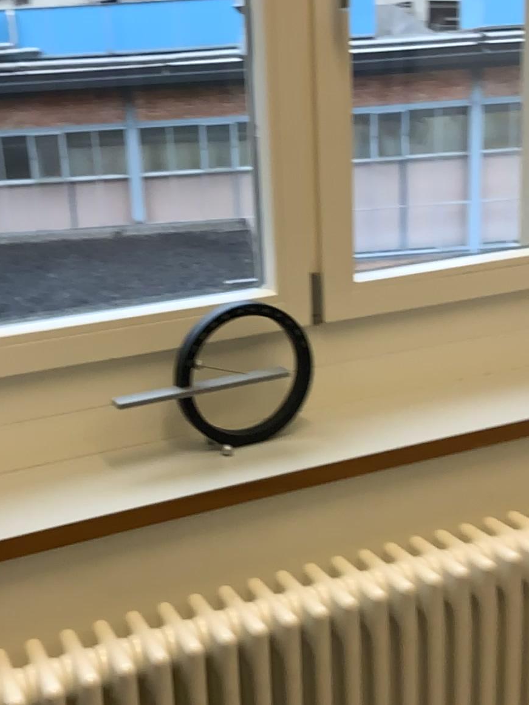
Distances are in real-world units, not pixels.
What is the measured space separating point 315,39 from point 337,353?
525mm

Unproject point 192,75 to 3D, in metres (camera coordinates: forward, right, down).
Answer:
(3.48, -0.26, -0.99)

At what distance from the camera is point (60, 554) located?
1.31 m

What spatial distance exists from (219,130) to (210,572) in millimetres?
2471

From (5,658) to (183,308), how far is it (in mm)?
576

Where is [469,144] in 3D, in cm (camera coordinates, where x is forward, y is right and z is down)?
(227, 47, -48)

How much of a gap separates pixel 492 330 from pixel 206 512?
710 mm

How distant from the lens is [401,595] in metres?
1.40

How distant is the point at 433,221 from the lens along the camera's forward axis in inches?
98.2

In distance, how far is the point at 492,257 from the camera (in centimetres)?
180

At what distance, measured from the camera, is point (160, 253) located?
412cm

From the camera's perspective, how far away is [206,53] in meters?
3.30

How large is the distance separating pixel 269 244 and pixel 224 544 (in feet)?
1.58

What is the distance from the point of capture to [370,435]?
5.02ft

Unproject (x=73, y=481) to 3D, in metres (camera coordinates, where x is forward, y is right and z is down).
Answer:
(1.44, -0.28, 0.19)

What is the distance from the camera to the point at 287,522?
147cm

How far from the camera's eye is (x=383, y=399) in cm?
171
